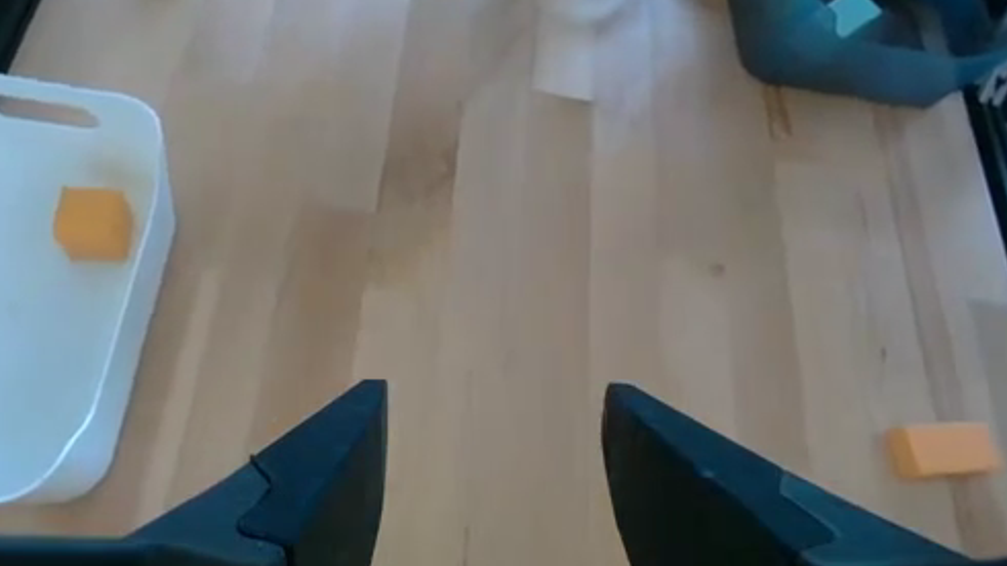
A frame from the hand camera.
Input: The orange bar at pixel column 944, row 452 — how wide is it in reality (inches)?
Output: 1.3 in
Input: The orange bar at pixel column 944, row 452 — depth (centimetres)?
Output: 40.8 cm
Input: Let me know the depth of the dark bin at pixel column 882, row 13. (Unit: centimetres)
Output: 57.1 cm
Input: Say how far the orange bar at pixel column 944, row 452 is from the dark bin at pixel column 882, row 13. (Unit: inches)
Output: 15.2 in
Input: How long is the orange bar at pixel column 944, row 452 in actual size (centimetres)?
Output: 7.1 cm
